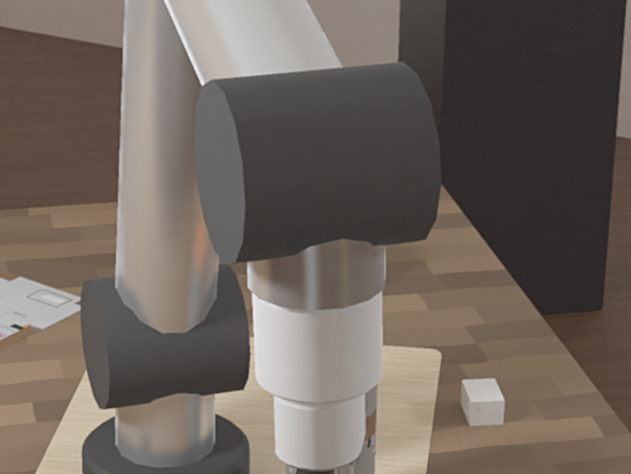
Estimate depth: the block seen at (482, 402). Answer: 5.4 feet
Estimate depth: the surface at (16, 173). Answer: 13.3 feet
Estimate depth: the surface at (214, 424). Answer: 5.0 feet
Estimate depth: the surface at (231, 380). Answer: 4.9 feet
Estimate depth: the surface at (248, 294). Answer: 6.1 feet
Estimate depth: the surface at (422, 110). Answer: 3.4 feet
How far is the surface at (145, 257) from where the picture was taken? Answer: 4.6 feet
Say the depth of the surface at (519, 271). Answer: 11.2 feet
